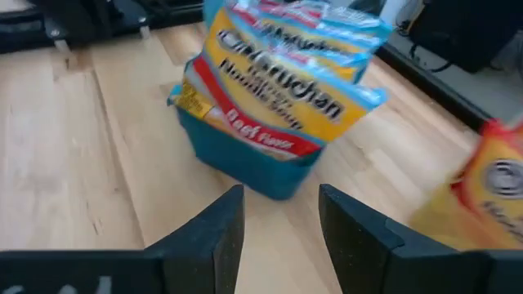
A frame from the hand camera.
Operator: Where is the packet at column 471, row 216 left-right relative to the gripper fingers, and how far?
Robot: right: 13.6 cm
